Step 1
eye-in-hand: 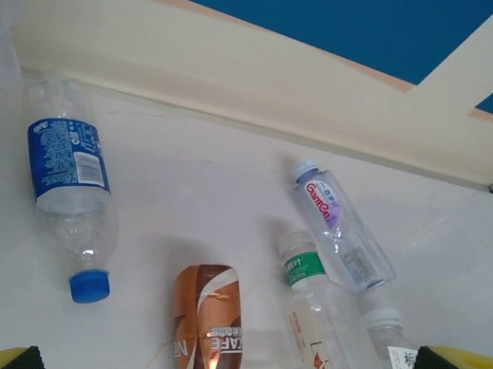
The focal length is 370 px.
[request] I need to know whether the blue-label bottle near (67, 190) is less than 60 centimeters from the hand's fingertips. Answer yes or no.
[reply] yes
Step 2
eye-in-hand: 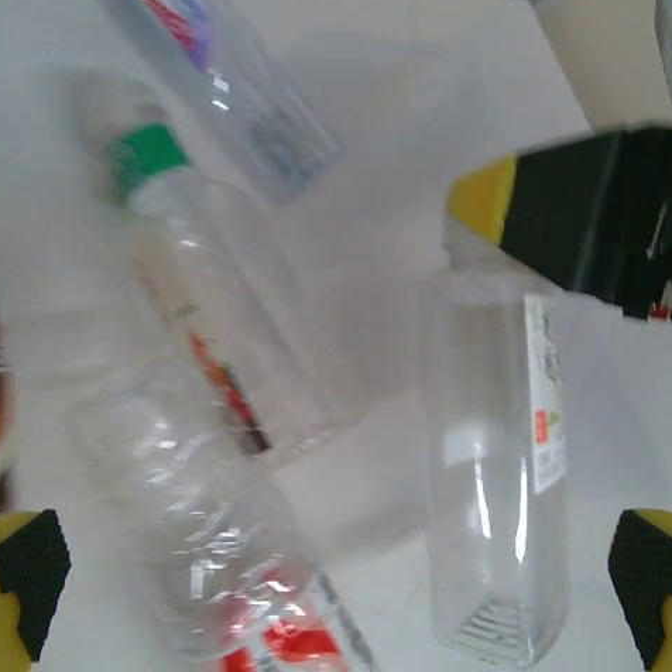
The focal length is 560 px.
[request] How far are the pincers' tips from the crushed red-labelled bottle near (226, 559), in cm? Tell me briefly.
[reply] Around 13.1 centimeters to the crushed red-labelled bottle near (226, 559).
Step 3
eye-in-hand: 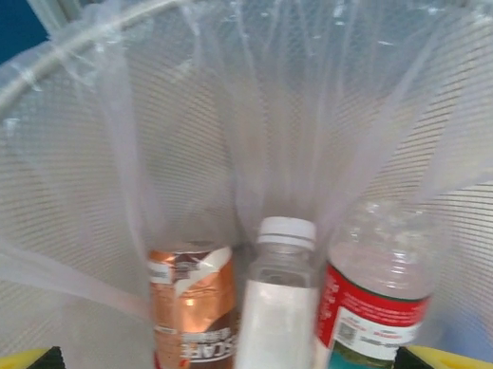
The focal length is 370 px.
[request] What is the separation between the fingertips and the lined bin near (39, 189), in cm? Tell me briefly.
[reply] roughly 11.0 centimeters
